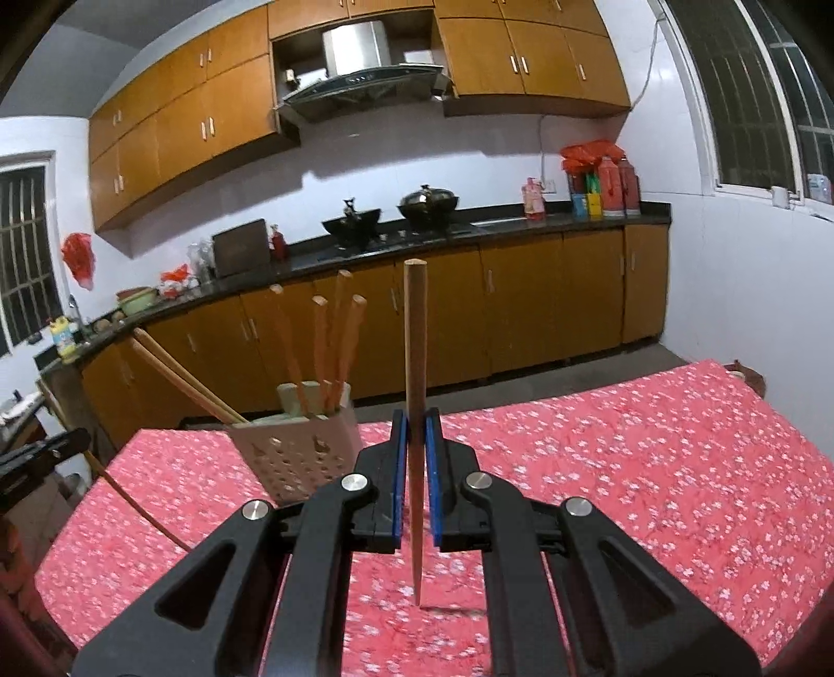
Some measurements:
Depth-wise, the pot at (427, 210) or the pale perforated holder at (293, 452): which comes first?
Answer: That would be the pale perforated holder.
Would a 0.1 metres slot accommodate the pot at (427, 210) widthwise? Yes or no?
Answer: No.
